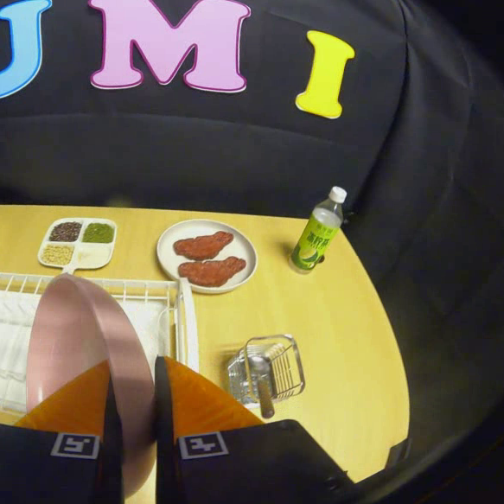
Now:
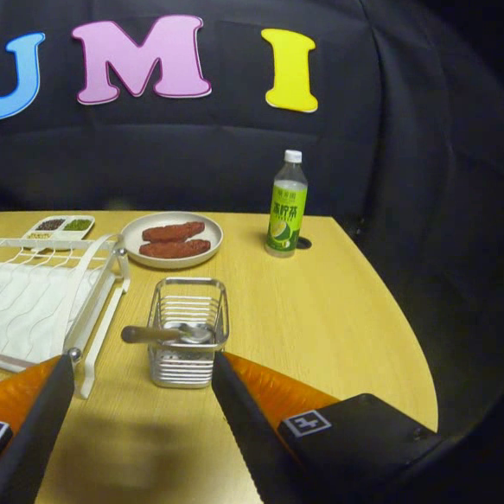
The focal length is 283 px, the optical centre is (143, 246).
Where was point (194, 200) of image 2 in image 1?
[206, 197]
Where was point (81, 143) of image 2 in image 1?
[91, 132]
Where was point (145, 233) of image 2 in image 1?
[177, 247]
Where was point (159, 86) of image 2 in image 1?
[190, 76]
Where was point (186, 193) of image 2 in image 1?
[198, 190]
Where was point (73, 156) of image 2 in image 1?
[80, 146]
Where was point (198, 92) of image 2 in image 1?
[231, 88]
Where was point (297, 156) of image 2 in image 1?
[342, 196]
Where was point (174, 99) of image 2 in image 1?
[204, 92]
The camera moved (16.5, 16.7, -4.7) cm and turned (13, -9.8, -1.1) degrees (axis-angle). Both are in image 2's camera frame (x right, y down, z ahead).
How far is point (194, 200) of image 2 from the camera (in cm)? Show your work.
In image 1: (206, 197)
Lens distortion: too large to triangulate
Depth ~ 79.4 cm
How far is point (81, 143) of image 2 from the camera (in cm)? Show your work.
In image 1: (91, 132)
Lens distortion: too large to triangulate
Depth ~ 73.3 cm
